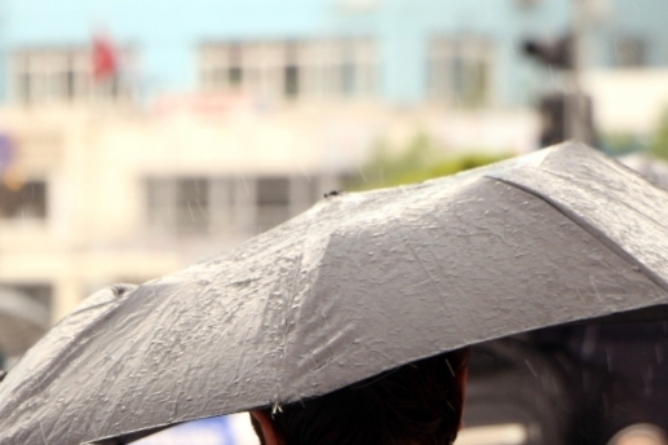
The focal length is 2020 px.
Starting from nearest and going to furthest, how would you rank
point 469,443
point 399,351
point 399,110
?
1. point 399,351
2. point 469,443
3. point 399,110

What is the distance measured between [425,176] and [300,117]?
3639 centimetres

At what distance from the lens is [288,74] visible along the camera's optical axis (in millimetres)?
43342

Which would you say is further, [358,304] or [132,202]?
[132,202]

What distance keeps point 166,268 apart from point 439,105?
265 inches

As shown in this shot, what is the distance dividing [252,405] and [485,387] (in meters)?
2.27

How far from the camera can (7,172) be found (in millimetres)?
43672

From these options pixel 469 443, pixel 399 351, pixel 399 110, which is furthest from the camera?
pixel 399 110

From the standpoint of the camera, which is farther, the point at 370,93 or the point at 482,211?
the point at 370,93

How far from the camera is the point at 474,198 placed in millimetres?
2557

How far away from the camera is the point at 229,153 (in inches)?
1650

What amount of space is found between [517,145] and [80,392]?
38.2 meters

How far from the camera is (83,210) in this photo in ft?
141

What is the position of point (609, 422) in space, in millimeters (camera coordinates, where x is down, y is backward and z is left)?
(432, -4367, -595)

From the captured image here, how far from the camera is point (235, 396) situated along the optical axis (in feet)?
7.50

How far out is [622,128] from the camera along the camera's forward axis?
39578 millimetres

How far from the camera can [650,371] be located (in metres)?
4.48

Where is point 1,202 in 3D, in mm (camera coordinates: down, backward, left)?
(-446, -44864, 7400)

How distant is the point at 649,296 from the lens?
7.79ft

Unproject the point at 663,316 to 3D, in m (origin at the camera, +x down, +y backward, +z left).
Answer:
(0.13, -2.84, -0.46)

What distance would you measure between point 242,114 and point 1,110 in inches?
215

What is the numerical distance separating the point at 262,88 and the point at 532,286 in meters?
41.0
